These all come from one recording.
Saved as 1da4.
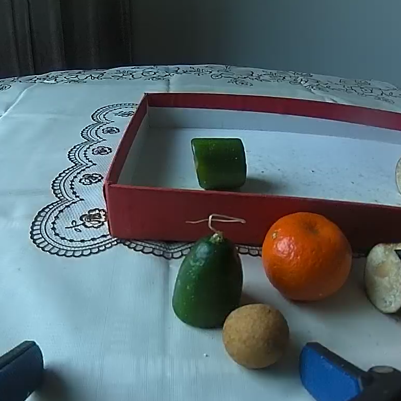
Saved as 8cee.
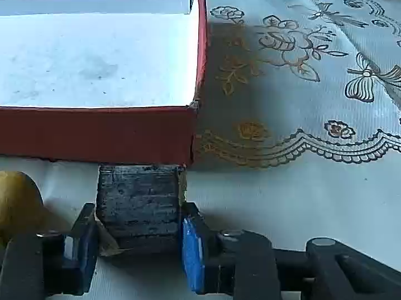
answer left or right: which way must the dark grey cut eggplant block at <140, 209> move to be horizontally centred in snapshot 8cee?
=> right
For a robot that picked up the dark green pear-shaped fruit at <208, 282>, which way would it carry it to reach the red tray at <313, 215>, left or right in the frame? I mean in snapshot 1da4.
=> right
